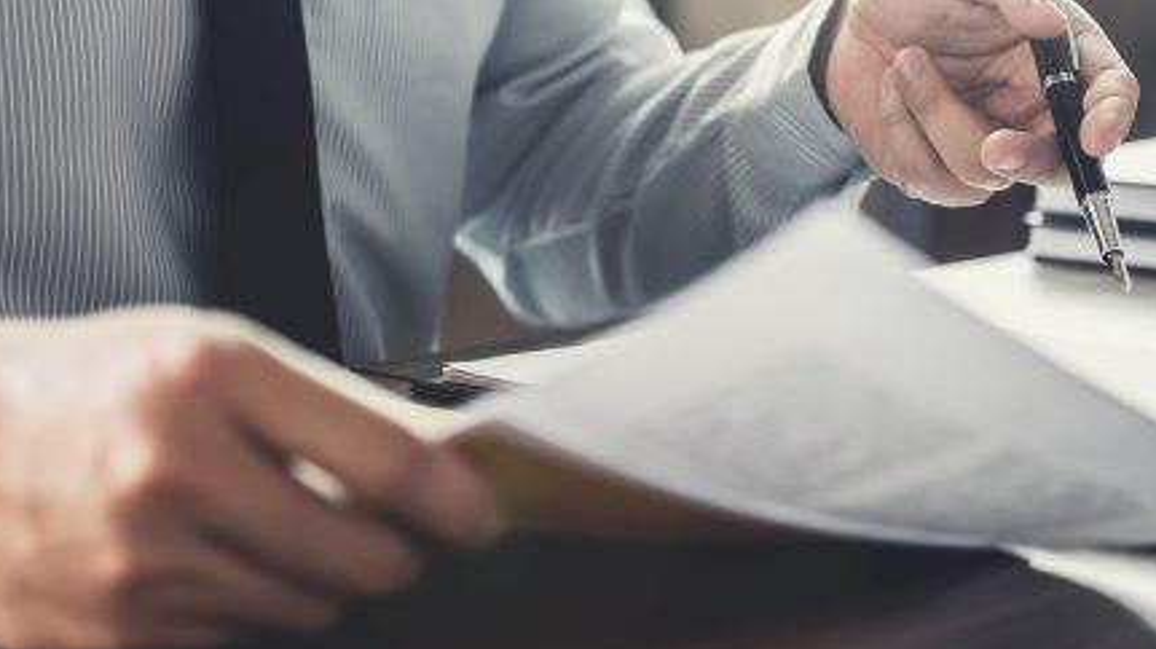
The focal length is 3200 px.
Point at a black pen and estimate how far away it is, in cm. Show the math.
Pixel: (1071, 154)
Endpoints: (1047, 38), (1125, 290)
Span in the image = sqrt((1125 - 1047)^2 + (290 - 38)^2) = 264 px
Physical span: about 10.3 cm
Distance from the camera = focal length * physical span / span in the image = 3200 * 10.3 / 264 = 124.8 cm
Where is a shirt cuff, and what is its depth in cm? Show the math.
Pixel: (803, 100)
Endpoints: (803, 9), (811, 181)
Span in the image = sqrt((811 - 803)^2 + (181 - 9)^2) = 172 px
Physical span: about 7.6 cm
Distance from the camera = focal length * physical span / span in the image = 3200 * 7.6 / 172 = 141.4 cm
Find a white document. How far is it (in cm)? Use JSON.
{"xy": [878, 411], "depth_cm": 86.2}
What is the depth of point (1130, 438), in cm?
90.0
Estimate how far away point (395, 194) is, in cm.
145.0
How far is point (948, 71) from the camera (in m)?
1.337
